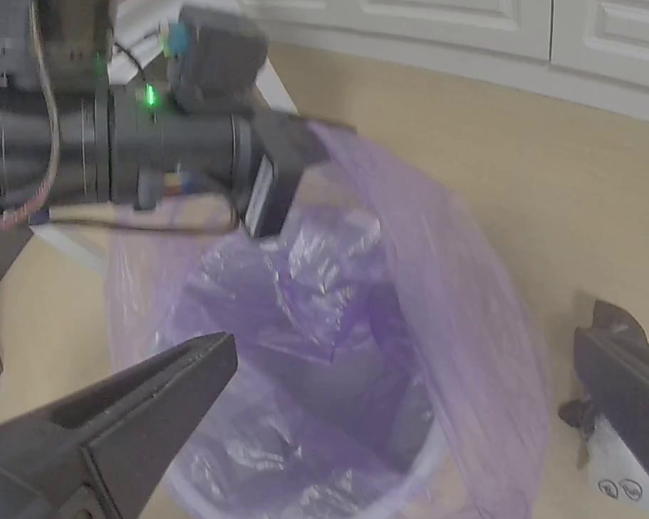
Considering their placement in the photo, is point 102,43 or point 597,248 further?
point 597,248

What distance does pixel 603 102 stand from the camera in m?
0.429

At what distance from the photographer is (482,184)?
493 mm

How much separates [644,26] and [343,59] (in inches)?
24.07

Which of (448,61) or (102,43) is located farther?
(448,61)

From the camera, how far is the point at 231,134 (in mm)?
159

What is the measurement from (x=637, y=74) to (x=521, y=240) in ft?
0.957

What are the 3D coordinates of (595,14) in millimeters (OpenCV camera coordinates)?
(340, -295, 312)

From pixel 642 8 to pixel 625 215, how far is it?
27.3 centimetres

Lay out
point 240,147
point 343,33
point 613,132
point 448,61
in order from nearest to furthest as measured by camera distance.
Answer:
point 240,147 → point 613,132 → point 448,61 → point 343,33

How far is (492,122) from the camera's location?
52.5cm

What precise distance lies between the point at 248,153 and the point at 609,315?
342mm

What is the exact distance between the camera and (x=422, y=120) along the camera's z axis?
584 millimetres

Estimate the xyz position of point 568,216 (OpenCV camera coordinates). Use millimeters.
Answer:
(321, -42, 420)

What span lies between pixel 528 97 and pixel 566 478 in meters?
0.554

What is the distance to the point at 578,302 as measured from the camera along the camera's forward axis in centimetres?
38.0

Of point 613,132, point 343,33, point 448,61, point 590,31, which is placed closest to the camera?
point 590,31

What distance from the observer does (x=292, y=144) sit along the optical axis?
0.165 metres

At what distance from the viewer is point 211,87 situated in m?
0.145

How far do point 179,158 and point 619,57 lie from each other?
53.6 centimetres

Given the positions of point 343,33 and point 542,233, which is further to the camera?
point 343,33

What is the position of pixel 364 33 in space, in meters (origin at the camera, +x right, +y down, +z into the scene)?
(0.068, -0.448, 0.641)

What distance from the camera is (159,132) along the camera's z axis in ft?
0.472
